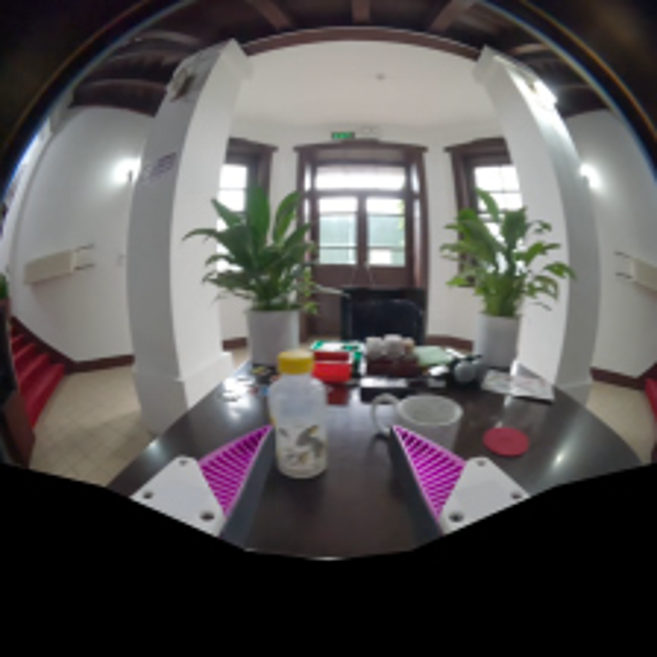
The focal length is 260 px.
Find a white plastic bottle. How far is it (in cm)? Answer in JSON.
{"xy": [297, 403], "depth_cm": 26.8}
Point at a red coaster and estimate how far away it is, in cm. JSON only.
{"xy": [505, 441], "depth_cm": 31.8}
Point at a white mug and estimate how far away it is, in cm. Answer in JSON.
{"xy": [426, 415], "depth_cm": 35.9}
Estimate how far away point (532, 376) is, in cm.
55.1
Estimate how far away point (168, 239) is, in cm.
108.5
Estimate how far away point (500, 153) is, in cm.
233.3
